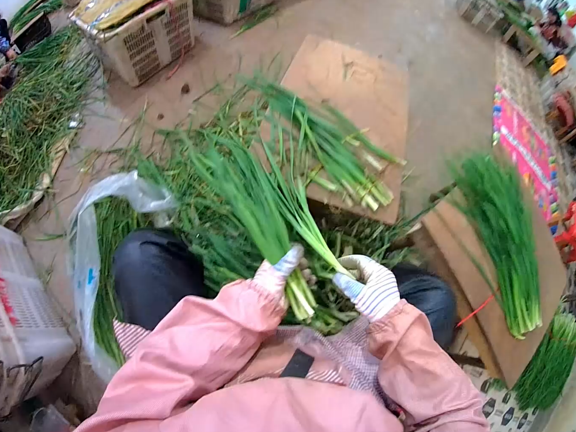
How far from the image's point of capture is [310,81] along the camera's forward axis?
24.12 inches

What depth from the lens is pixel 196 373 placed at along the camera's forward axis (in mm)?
272

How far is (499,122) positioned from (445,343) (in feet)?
4.608

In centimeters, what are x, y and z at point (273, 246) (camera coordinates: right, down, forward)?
(-2.4, 4.8, 41.1)

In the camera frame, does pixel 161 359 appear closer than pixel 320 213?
Yes

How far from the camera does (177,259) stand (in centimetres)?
39.5

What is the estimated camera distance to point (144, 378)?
0.731 ft

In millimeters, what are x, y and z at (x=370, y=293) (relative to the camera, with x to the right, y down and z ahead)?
(112, 107, 335)

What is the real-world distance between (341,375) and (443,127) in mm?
1236

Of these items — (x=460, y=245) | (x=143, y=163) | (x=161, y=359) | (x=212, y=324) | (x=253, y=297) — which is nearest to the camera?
(x=161, y=359)

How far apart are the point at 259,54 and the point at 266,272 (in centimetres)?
109.9

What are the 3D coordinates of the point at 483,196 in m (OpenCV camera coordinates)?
(0.461, -0.041, 0.491)

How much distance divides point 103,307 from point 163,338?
52.0cm

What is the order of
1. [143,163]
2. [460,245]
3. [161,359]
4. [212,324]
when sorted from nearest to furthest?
[161,359] < [212,324] < [460,245] < [143,163]

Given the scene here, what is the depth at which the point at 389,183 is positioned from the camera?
54.0cm

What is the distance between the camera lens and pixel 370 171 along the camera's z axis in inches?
20.88

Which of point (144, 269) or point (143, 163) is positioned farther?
point (143, 163)

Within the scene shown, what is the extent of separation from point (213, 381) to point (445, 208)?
1.799ft

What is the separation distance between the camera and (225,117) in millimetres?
951

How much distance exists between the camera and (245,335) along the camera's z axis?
0.333m

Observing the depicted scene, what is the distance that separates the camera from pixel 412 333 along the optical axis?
0.980 feet

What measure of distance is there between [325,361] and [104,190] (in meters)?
0.623

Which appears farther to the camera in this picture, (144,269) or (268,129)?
(268,129)
